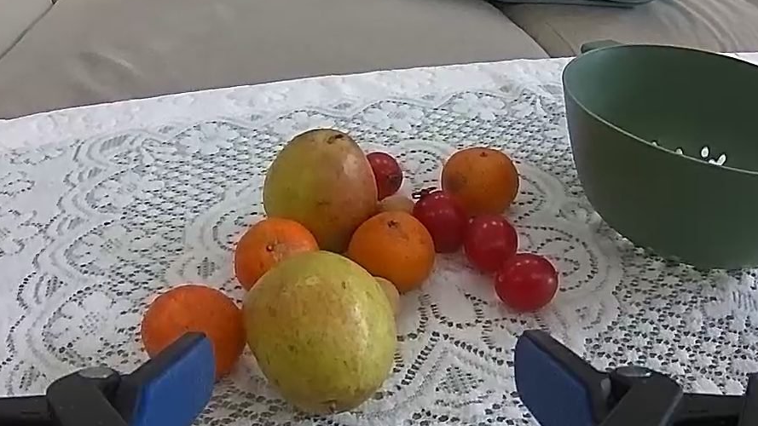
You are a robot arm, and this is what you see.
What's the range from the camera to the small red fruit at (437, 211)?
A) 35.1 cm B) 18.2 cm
A
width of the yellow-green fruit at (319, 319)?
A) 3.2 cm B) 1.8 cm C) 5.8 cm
C
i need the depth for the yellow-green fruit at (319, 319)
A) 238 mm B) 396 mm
A
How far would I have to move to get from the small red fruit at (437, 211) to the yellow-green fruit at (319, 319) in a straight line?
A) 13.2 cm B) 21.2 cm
A
